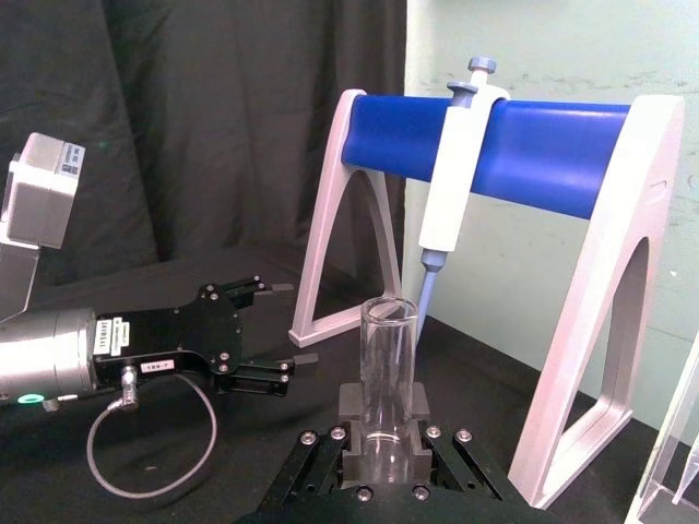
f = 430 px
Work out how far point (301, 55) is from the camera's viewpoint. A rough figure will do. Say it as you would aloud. Twenty-eight inches
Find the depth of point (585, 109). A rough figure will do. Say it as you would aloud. Ten inches
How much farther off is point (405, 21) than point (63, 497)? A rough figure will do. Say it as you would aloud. Seventeen inches
